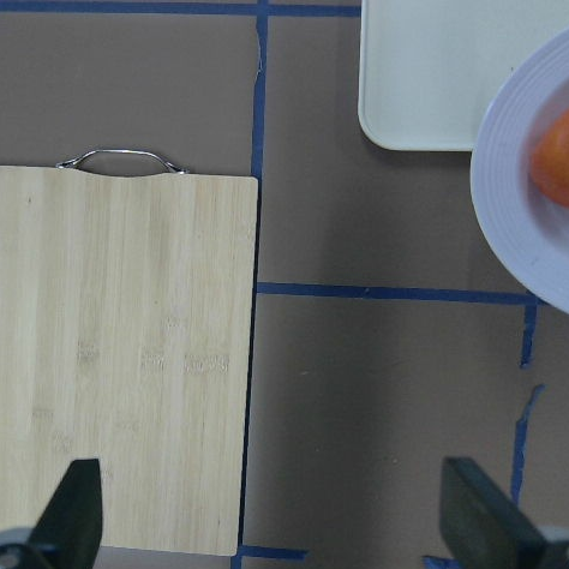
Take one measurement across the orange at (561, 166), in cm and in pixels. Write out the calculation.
True span ≈ 5.7 cm
Edges: (561, 115), (561, 204)
Apparent span = 204 − 115 = 89 px
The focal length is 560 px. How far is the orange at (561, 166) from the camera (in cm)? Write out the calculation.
Depth = focal length × true span ÷ apparent span = 560 × 5.7 ÷ 89 = 35.9 cm
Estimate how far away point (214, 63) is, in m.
0.485
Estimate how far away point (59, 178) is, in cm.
48.8
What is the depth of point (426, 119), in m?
0.472
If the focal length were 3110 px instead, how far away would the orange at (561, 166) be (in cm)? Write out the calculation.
Depth = focal length × true span ÷ apparent span = 3110 × 5.7 ÷ 89 = 199.2 cm
